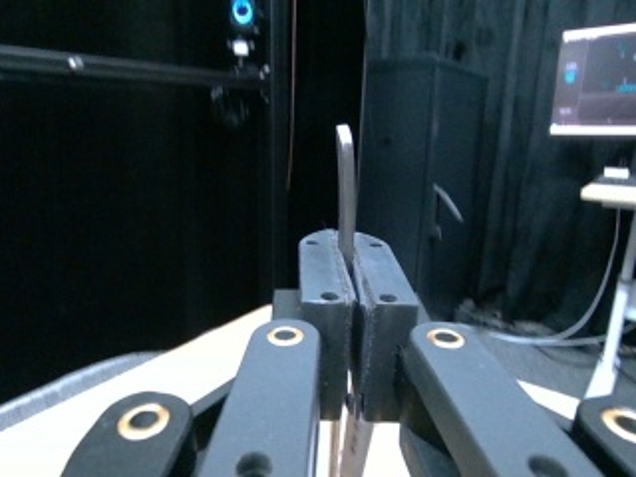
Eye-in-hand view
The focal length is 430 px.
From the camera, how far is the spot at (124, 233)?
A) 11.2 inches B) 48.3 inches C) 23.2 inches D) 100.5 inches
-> B) 48.3 inches
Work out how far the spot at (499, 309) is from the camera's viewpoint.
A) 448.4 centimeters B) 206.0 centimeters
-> B) 206.0 centimeters
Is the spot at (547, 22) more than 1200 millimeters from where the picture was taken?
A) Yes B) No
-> A) Yes
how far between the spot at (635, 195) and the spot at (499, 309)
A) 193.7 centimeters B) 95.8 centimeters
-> B) 95.8 centimeters
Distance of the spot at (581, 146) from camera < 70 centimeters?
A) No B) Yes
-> A) No
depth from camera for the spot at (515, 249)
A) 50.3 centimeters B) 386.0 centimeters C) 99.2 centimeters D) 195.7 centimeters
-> D) 195.7 centimeters
